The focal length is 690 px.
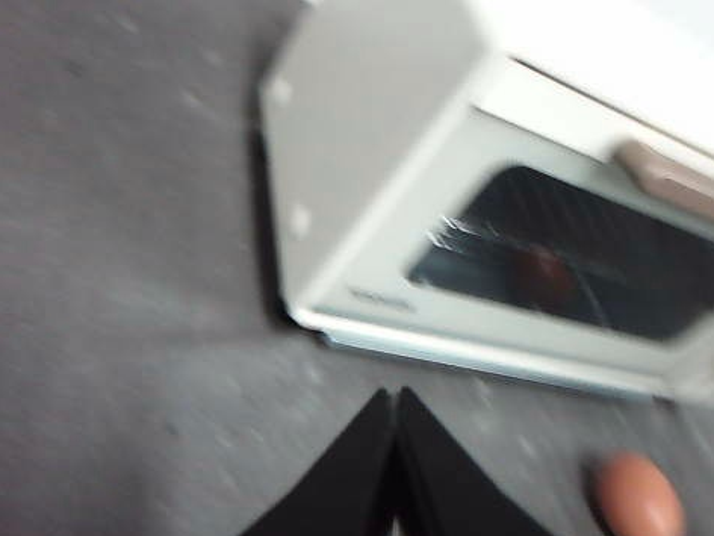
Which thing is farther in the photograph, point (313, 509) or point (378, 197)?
point (378, 197)

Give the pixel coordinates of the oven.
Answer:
(536, 179)

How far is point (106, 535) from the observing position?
0.883 ft

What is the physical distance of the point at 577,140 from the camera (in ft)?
0.94

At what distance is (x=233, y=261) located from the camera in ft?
1.30

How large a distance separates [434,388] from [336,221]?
0.14 m

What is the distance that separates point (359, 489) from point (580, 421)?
415 millimetres

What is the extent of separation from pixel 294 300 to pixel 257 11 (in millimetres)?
378

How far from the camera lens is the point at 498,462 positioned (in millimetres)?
400

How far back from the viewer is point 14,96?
396 mm

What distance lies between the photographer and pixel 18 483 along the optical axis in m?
0.27

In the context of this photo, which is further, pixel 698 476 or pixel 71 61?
pixel 698 476

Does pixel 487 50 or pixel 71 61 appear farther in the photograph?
pixel 71 61

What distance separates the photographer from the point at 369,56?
0.33 m

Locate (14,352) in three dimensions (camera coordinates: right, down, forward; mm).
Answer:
(-142, 35, 297)

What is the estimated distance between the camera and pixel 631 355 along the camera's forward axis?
1.470 ft

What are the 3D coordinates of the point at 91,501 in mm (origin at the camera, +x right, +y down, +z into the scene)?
(-101, 89, 274)

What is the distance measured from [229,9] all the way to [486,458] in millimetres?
431
